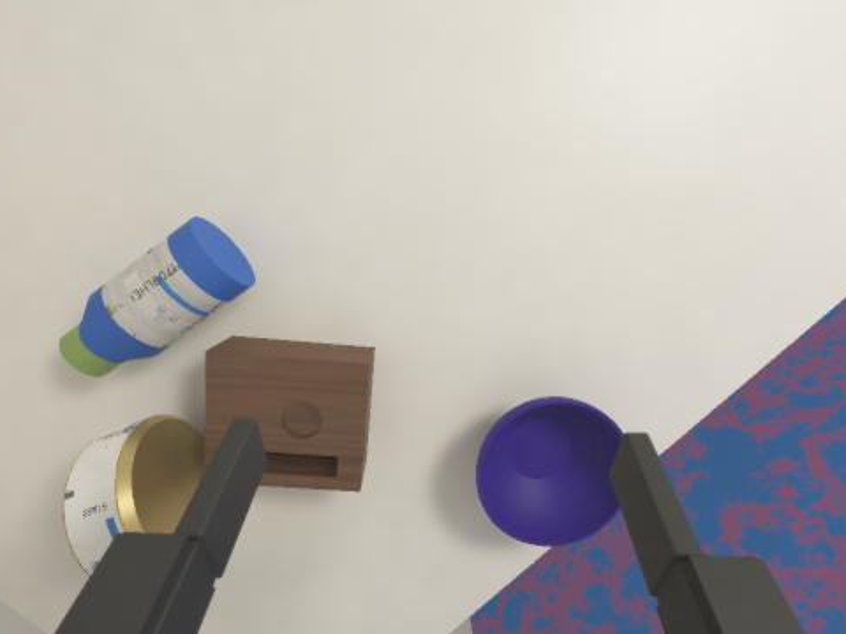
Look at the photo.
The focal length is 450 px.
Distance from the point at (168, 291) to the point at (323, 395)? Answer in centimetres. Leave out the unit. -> 9.4
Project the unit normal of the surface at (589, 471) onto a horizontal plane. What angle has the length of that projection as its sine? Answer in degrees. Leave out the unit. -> 43
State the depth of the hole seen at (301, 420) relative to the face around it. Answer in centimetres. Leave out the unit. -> 0.4
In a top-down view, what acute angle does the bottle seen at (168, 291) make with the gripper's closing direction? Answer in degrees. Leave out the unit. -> 37
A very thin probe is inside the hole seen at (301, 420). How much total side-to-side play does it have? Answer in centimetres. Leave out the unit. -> 2.2
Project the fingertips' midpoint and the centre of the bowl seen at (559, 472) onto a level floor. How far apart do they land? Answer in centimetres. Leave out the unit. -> 11.2
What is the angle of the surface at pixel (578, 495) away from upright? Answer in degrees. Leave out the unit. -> 42
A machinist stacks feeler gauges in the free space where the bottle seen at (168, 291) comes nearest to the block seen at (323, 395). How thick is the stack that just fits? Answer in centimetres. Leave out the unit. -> 1.4
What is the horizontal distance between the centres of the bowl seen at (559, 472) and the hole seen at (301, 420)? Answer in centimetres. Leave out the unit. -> 14.9
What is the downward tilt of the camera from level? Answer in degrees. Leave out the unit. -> 80
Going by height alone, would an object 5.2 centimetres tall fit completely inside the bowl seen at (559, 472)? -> No.
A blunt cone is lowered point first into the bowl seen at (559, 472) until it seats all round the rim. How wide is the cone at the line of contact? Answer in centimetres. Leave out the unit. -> 8.9
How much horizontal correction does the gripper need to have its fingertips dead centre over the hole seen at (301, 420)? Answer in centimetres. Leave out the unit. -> 8.2
